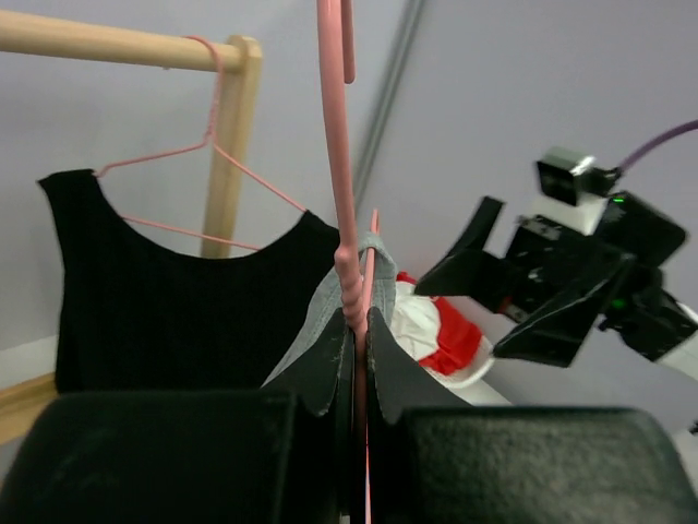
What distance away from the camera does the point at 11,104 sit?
535mm

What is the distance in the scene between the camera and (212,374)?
21.94 inches

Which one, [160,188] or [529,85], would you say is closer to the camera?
[160,188]

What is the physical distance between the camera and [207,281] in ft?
1.69

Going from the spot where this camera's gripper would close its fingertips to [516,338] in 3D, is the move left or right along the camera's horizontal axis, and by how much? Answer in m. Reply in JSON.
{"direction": "right", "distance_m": 0.116}

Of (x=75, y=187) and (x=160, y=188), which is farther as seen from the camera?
(x=160, y=188)

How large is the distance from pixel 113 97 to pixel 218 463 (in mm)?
720

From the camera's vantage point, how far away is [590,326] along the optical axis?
322 millimetres

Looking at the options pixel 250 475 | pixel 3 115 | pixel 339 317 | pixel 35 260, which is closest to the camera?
pixel 250 475

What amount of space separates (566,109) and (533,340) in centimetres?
62.5

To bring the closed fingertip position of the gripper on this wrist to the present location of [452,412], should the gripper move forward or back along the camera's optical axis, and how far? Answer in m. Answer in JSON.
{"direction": "back", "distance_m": 0.116}

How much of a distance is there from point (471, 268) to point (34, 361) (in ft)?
2.41

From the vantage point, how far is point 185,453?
0.102 feet

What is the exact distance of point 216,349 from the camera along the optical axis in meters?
0.55

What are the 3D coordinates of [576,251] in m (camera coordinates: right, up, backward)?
(0.182, 0.009, -0.347)

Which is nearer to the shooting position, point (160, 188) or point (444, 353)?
point (160, 188)

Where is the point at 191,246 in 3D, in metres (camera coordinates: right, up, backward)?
(-0.333, 0.034, -0.867)

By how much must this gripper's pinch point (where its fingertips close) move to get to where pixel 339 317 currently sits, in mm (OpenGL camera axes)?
(-5, 3, 20)

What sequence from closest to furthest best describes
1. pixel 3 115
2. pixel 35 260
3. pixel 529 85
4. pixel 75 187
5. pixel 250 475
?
pixel 250 475 < pixel 75 187 < pixel 3 115 < pixel 35 260 < pixel 529 85

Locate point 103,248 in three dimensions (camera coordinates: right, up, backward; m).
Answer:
(-0.304, 0.017, -0.510)

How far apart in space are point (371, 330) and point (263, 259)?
15.79 inches

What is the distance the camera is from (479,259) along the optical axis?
403 mm

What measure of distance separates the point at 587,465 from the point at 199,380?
59.1cm

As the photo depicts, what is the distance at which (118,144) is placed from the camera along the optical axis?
65.4 centimetres

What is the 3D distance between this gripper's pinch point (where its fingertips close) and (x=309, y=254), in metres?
0.35

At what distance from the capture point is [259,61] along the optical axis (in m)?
0.45

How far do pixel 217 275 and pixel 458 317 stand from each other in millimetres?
656
